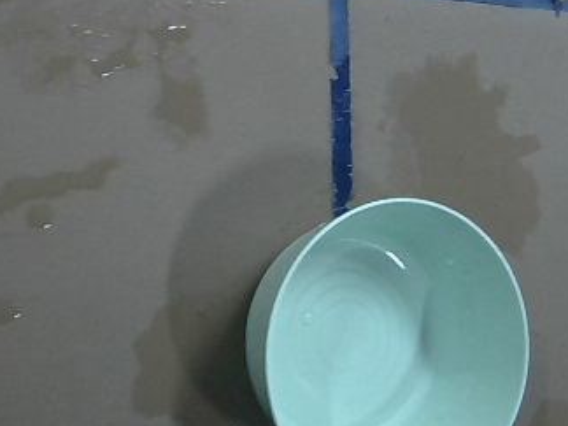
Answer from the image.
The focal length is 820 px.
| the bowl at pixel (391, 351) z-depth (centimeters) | 36.6 |
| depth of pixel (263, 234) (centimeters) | 34.4 |
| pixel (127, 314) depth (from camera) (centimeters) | 31.8 |
